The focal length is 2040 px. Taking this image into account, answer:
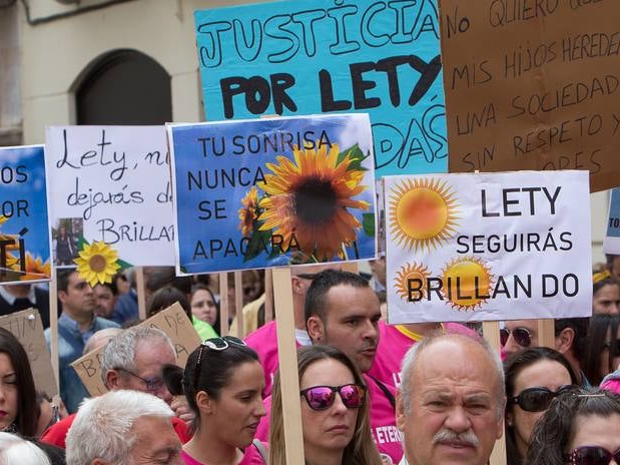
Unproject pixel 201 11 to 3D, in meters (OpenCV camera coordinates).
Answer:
(-0.46, -0.94, 8.65)

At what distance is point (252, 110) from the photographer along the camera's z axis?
854 cm

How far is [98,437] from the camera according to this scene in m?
5.08

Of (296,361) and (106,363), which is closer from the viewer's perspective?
(296,361)

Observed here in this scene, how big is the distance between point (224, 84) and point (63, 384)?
9.59 ft

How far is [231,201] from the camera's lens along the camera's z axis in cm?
660

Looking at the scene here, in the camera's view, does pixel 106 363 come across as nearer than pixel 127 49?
Yes

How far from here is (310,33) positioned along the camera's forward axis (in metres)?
8.44

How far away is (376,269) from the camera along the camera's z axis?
1258 centimetres

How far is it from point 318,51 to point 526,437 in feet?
8.60

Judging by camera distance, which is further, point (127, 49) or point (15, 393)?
point (127, 49)

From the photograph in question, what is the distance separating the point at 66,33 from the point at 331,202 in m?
16.3

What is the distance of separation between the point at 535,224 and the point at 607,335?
2.08 m

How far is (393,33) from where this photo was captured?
328 inches

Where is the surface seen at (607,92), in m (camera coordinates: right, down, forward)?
(1.10, -0.51, 7.58)

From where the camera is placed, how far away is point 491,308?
258 inches

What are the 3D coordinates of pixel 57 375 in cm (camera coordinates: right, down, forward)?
(-127, 72, 1022)

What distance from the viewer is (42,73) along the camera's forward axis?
2307 centimetres

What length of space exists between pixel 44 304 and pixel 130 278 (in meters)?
2.17

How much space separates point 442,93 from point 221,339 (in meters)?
2.18

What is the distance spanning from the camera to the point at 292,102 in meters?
8.41

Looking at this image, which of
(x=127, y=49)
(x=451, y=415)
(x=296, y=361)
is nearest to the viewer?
(x=451, y=415)

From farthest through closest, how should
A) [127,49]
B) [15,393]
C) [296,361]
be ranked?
1. [127,49]
2. [15,393]
3. [296,361]
